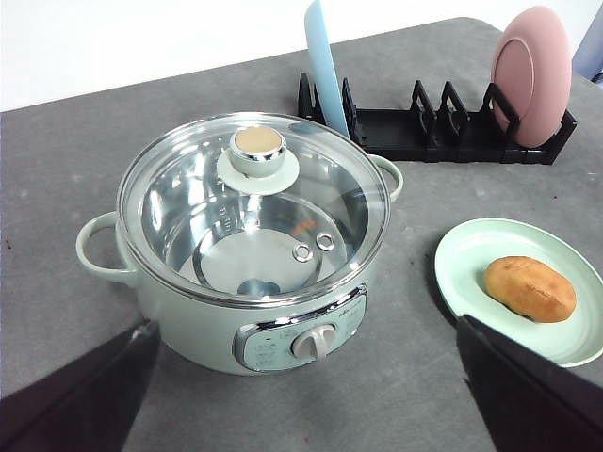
### Quick check: how far is the spot at pixel (186,178) from the spot at pixel (370,188)?
A: 19.1 centimeters
B: 10.9 centimeters
A

### Estimate how far the spot at pixel (363,53) lies from the spot at pixel (389,158) in the physical scene.
A: 24.8 centimeters
B: 77.3 centimeters
C: 52.9 centimeters
D: 36.2 centimeters
D

### More than 200 centimeters between the camera and the spot at pixel (419,137)?
A: Yes
B: No
B

### So how much further back is the spot at pixel (363,53) than the spot at pixel (389,158), then?
A: 7.8 centimeters
B: 24.9 centimeters
C: 44.4 centimeters
D: 13.9 centimeters
B

### So which is further, the spot at pixel (587,208) or the spot at pixel (370,188)?
A: the spot at pixel (587,208)
B: the spot at pixel (370,188)
A

### Looking at this photo, what's the depth of the spot at pixel (254,263)?
A: 47.2 centimeters
B: 16.9 centimeters
C: 28.2 centimeters
A

